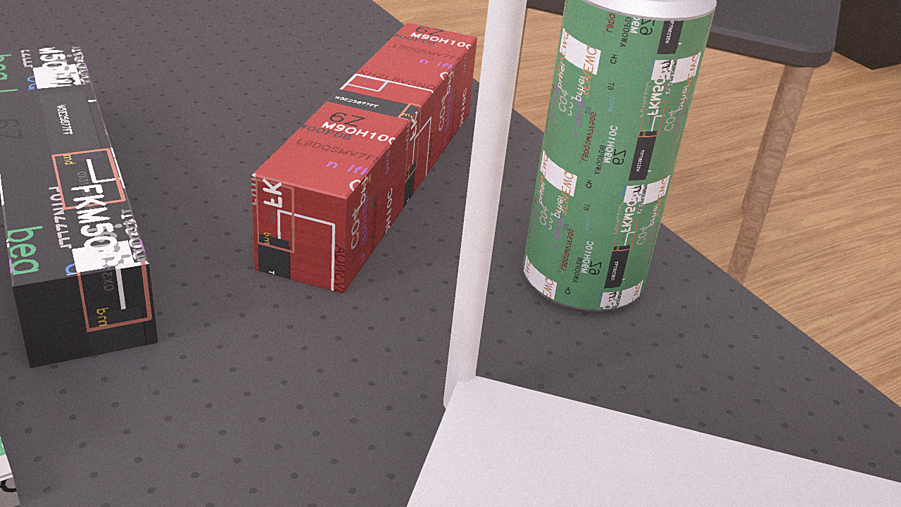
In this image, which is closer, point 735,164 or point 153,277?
point 153,277

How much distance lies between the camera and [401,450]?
0.33 meters

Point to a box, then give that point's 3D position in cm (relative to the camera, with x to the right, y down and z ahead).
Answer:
[67, 214], at (-14.3, -1.5, 35.6)

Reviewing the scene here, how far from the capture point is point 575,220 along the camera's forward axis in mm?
370

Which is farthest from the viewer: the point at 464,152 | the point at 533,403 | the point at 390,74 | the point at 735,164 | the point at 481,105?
the point at 735,164

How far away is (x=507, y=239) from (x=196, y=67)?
23.5 centimetres

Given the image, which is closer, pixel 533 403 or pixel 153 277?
pixel 533 403

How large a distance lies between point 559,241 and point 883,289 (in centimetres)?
136.7

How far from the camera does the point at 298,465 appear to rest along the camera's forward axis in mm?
315

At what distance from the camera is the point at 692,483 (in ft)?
1.00

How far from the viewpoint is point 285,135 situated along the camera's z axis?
49.9 centimetres

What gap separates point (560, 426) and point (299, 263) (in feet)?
0.44

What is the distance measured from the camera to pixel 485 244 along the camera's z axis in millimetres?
300

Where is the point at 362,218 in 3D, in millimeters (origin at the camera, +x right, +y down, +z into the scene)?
(-36, -14, 391)

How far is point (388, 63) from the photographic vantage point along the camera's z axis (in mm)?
471

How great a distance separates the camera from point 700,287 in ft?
1.37

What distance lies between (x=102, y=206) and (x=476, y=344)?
0.15m

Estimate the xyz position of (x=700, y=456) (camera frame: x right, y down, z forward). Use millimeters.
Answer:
(82, 67, 314)
